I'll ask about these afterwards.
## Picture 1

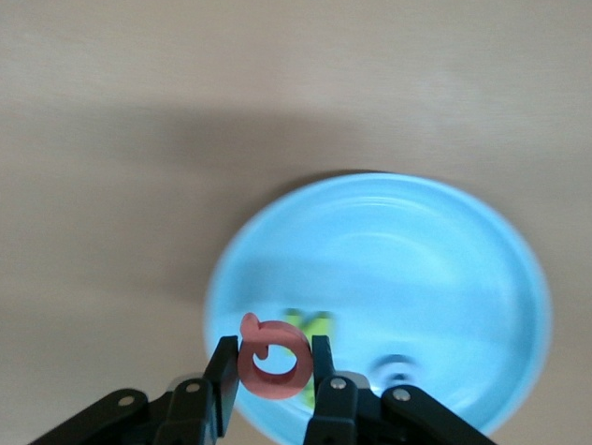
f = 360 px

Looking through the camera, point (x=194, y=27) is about 0.20m away.
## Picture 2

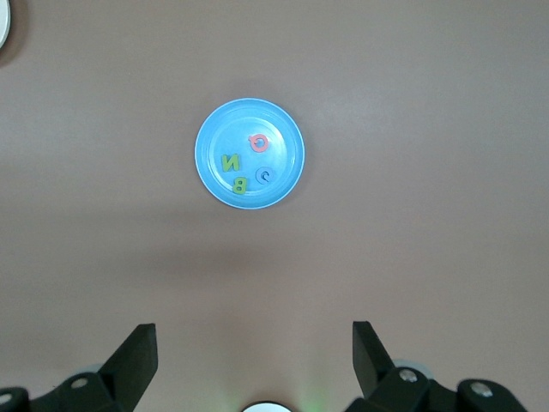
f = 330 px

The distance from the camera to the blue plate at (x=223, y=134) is 0.61m.
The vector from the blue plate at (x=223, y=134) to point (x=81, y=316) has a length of 0.48m.
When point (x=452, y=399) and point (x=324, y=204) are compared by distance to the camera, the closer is point (x=452, y=399).
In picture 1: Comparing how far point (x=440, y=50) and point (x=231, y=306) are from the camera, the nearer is point (x=440, y=50).
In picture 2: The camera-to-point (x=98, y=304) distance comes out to 0.68m.
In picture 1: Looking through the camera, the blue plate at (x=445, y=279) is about 0.22m away.
